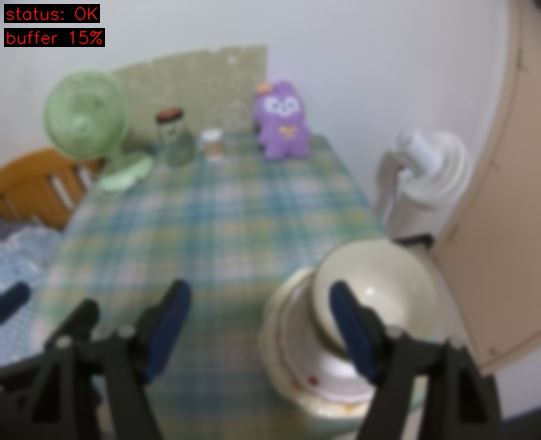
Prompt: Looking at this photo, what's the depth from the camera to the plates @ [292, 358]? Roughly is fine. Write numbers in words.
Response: twenty-two centimetres

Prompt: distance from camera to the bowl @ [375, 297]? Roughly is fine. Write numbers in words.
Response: twenty-three centimetres

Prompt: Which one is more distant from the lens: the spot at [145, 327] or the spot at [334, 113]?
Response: the spot at [334, 113]

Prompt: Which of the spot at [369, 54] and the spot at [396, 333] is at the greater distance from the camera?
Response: the spot at [369, 54]

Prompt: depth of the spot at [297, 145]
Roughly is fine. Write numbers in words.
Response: fifty-seven centimetres

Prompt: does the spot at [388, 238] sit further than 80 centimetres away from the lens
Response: no

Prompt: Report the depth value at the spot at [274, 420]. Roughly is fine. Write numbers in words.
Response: twenty centimetres

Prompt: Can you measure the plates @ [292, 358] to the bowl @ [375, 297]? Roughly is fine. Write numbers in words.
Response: eleven centimetres

